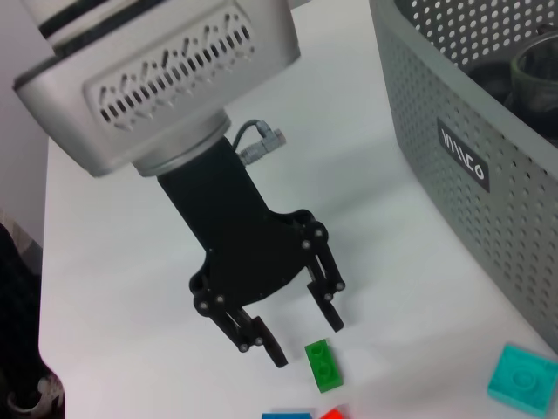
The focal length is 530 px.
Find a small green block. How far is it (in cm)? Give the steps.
Position in the image: (328, 379)
Endpoints: (315, 343), (332, 388)
Size in pixels = √((332 - 315)² + (388 - 343)²) = 48 px
Physical size ≈ 3.2 cm
Distance = focal length · physical size / size in pixels = 530 · 3.2 / 48 = 35.3 cm
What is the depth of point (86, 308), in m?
0.457
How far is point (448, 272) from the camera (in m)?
0.375
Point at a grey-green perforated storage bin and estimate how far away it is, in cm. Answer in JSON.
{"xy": [493, 187], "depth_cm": 28.4}
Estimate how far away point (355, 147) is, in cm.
49.3
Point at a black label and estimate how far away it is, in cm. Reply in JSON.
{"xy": [473, 165], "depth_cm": 29.7}
